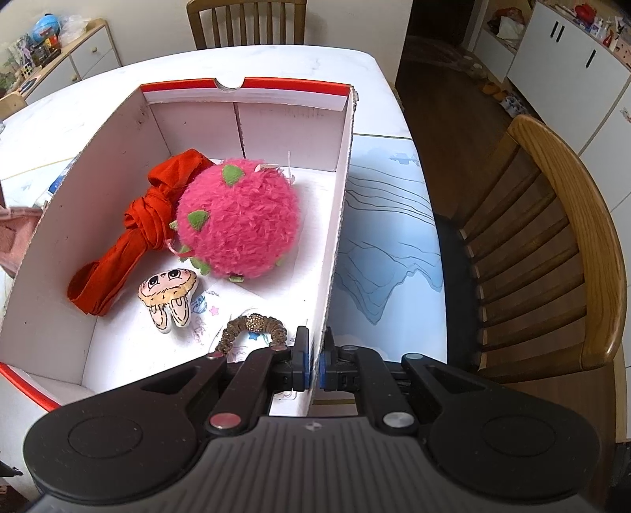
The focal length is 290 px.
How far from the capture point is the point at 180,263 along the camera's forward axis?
0.226m

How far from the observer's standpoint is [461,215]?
595mm

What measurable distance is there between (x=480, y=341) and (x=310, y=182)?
0.448 m

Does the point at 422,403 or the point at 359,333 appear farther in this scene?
the point at 359,333

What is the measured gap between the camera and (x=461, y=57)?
1.921 m

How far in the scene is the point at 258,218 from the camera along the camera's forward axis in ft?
0.589

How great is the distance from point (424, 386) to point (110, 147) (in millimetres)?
273

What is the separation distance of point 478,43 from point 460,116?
49.50 inches

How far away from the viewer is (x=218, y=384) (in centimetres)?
7.4

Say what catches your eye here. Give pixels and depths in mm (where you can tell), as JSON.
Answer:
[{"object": "knotted red cloth", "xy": [134, 237], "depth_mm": 196}, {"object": "small cartoon-face charm", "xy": [170, 296], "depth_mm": 186}, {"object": "fuzzy pink ball-shaped plush", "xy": [238, 217], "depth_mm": 175}, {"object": "brown beaded scrunchie", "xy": [252, 327], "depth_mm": 202}, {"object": "red-and-white cardboard box", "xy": [343, 205]}]

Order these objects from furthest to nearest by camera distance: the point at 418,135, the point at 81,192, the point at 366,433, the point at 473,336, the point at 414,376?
the point at 418,135, the point at 473,336, the point at 81,192, the point at 414,376, the point at 366,433

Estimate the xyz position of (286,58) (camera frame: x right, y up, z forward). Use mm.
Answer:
(-53, 333, 402)

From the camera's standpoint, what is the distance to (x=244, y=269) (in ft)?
0.620

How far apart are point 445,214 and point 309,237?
1.095 m

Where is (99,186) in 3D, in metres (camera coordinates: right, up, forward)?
(-0.182, 0.061, 0.189)

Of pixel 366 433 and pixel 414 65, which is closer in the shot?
pixel 366 433

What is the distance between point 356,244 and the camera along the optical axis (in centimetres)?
25.6

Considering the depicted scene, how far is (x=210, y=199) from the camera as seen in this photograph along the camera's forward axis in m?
0.176
